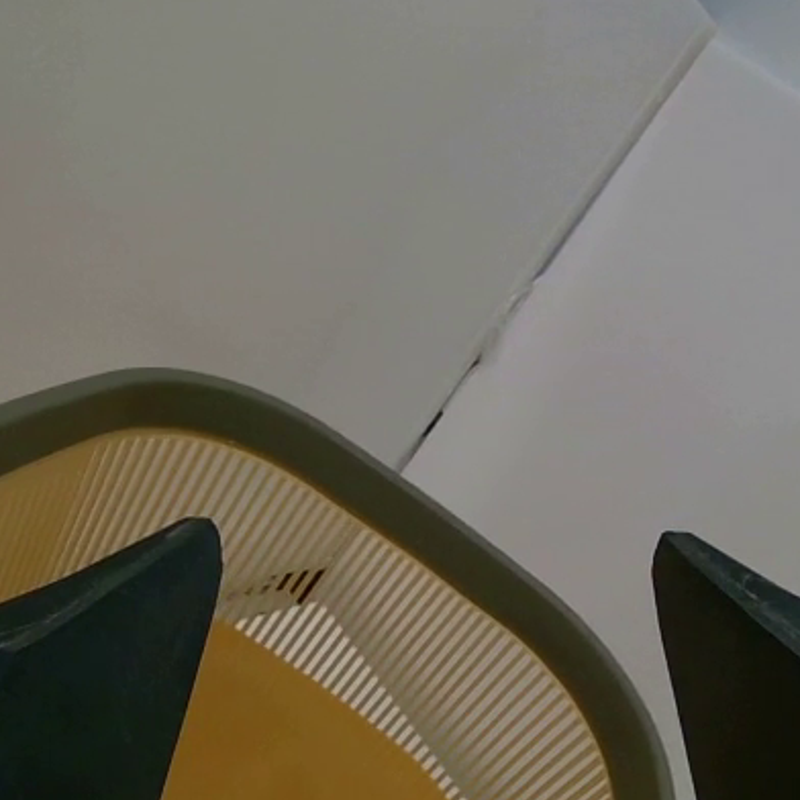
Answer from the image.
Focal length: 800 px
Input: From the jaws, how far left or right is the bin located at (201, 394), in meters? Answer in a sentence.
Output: I need to move sideways to line up with the bin located at (201, 394), and the move is 0.093 m left.
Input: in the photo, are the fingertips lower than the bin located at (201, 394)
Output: Yes.
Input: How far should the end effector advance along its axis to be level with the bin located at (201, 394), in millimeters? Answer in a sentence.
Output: For the fingertips to be even with the bin located at (201, 394), the arm must advance 124 mm.
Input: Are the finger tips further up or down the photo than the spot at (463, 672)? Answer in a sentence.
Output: In the photo, the finger tips appear further up.
